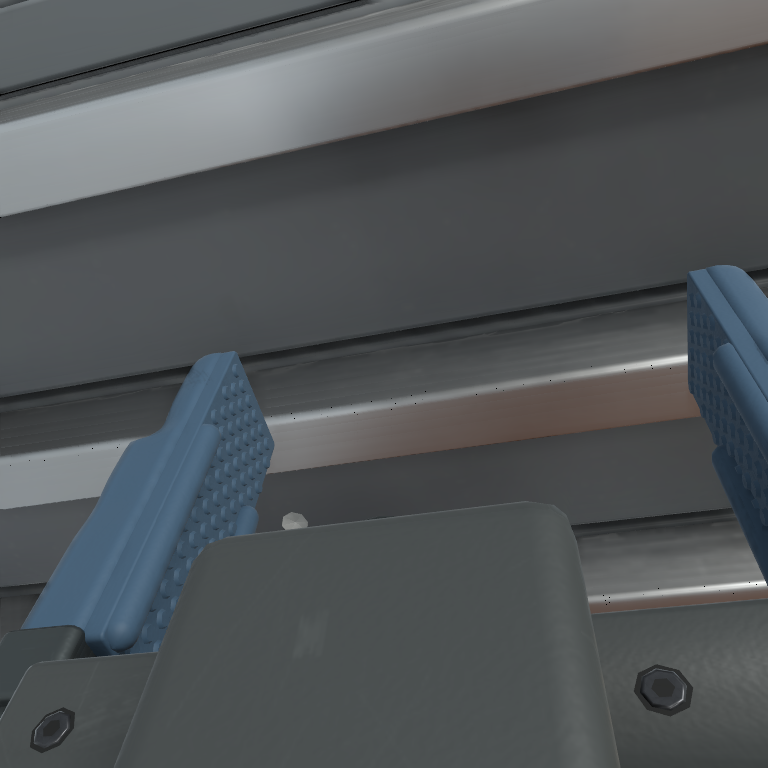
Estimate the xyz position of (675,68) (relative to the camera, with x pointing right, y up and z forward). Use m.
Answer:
(0.082, 0.089, 0.202)

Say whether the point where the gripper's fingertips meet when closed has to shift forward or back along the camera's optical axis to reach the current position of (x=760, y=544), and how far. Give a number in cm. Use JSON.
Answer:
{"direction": "back", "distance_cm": 4.5}

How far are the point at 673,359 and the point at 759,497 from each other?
109mm

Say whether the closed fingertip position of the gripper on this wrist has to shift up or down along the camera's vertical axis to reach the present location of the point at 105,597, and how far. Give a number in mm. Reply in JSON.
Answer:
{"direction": "down", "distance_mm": 35}

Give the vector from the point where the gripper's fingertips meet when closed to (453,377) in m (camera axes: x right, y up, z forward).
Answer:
(0.006, -0.002, 0.079)

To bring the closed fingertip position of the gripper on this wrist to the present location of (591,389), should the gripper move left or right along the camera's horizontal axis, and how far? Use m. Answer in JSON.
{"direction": "right", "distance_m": 0.049}

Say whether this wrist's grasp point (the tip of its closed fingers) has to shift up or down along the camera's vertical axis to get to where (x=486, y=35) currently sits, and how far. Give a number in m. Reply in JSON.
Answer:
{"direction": "up", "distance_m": 0.079}

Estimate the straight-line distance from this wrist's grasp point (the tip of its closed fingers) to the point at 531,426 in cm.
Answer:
8.6

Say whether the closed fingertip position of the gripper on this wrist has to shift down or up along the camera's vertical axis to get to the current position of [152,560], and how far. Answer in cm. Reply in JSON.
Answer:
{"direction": "down", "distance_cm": 3.1}

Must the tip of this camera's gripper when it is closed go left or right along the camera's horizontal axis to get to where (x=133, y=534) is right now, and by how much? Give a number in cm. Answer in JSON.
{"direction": "left", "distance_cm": 5.7}

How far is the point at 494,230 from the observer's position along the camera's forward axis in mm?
233

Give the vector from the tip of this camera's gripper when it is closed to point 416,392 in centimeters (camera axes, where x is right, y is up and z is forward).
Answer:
(-0.6, -0.7, 7.7)

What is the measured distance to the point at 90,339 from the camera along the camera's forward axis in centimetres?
27.0

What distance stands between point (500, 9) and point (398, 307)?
10.7 centimetres

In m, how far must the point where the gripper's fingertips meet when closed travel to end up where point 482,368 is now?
0.081

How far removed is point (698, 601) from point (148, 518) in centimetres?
23.5

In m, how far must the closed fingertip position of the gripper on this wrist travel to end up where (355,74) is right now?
0.079

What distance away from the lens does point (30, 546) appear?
0.341m

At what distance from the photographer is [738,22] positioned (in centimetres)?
16.4

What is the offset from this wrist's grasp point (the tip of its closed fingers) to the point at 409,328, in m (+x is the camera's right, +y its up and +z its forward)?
(-0.007, 0.016, 0.100)
